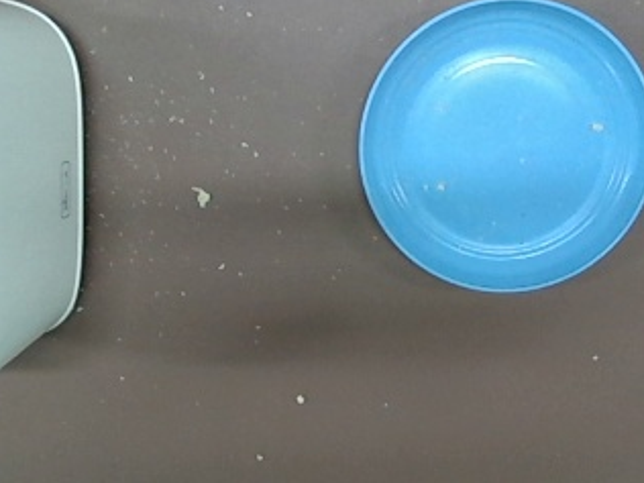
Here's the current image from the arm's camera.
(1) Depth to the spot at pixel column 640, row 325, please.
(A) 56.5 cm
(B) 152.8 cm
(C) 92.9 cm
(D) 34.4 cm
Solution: A
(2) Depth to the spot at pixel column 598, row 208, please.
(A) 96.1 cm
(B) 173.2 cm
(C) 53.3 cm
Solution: C
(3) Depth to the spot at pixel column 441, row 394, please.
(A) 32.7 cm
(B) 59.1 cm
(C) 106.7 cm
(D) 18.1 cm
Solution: B
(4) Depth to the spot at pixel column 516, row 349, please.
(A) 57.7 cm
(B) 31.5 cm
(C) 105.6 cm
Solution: A
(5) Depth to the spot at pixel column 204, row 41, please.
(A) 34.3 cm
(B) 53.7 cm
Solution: B
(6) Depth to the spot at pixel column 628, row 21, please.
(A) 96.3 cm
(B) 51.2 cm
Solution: B
